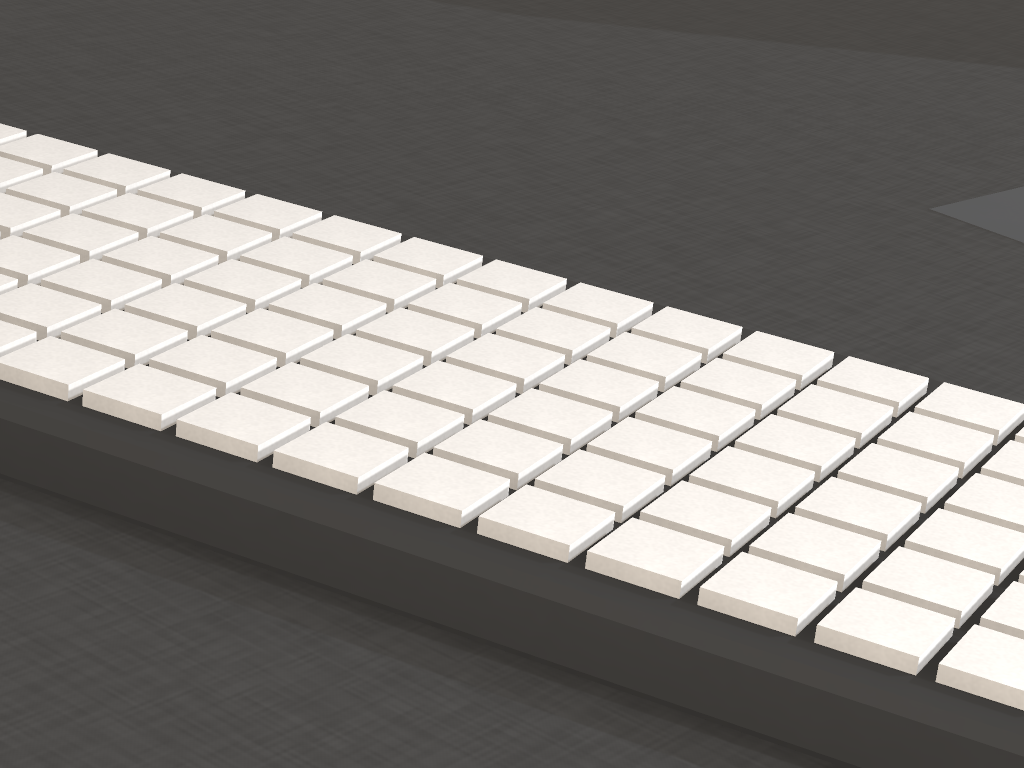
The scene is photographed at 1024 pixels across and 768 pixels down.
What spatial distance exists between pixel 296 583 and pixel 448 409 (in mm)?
49

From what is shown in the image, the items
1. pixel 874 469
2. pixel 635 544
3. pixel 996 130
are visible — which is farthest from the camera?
pixel 996 130

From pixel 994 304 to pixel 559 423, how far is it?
0.172 meters

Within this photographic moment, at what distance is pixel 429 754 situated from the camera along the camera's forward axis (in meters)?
0.372

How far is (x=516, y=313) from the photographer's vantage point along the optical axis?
1.645 feet

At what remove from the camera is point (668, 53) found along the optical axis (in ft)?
2.520

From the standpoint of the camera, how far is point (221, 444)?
1.407ft

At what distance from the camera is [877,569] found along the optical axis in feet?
1.332

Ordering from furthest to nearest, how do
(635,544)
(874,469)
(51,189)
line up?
(51,189)
(874,469)
(635,544)

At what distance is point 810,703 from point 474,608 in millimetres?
55

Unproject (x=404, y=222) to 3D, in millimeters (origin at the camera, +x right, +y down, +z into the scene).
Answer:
(-24, -37, 595)

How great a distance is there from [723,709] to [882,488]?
2.66 inches

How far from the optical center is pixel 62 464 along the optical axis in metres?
0.434

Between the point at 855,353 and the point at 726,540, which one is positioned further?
the point at 855,353

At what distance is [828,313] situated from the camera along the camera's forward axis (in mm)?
568

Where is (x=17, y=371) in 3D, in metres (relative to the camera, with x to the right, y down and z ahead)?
(-0.084, -0.002, 0.445)

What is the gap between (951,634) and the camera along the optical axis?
1.290ft

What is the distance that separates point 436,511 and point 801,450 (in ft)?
0.234

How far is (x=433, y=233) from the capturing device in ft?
1.936

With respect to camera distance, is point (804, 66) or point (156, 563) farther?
point (804, 66)

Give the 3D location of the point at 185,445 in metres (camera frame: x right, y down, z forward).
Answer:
(-0.053, 0.010, 0.430)

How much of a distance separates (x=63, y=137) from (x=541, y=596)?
27.3 centimetres
